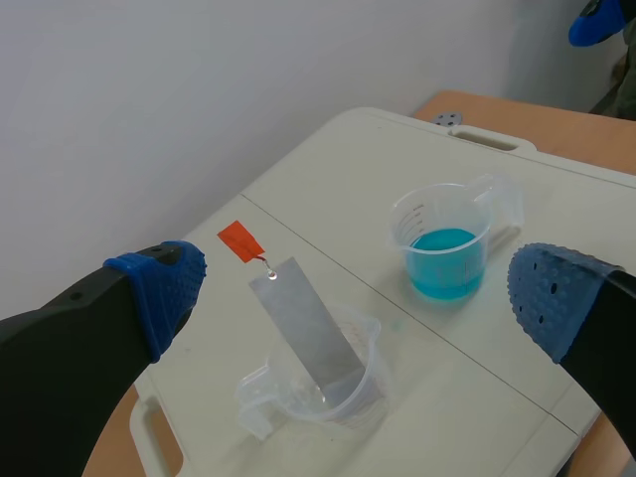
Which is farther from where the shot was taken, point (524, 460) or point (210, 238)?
point (210, 238)

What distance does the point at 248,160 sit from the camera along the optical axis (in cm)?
78.9

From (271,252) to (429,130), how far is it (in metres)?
0.30

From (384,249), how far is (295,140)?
45.9cm

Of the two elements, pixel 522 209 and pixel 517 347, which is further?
pixel 522 209

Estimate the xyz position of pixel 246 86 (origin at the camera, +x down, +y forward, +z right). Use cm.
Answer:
(-29.8, 72.4, -13.8)

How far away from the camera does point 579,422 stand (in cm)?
28.4

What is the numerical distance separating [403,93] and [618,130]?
45.8 cm

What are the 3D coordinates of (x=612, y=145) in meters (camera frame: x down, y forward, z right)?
(-0.185, 0.706, 0.532)

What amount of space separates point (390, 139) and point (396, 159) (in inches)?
2.16

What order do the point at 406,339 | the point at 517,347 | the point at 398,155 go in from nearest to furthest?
the point at 517,347 < the point at 406,339 < the point at 398,155

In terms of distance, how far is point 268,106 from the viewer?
767 millimetres

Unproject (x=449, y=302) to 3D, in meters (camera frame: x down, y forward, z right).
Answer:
(0.055, 0.385, 0.127)

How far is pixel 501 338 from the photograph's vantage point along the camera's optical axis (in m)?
0.34

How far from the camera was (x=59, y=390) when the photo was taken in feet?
0.22

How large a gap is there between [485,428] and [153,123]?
64.4 centimetres

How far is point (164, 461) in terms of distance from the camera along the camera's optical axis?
1.268 ft

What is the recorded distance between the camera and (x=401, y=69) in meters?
0.93

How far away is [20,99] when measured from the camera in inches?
21.14

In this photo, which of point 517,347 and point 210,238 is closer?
point 517,347

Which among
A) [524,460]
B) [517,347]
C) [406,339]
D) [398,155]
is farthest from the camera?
[398,155]

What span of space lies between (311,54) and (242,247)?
0.61 metres

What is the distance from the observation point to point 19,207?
58.6cm
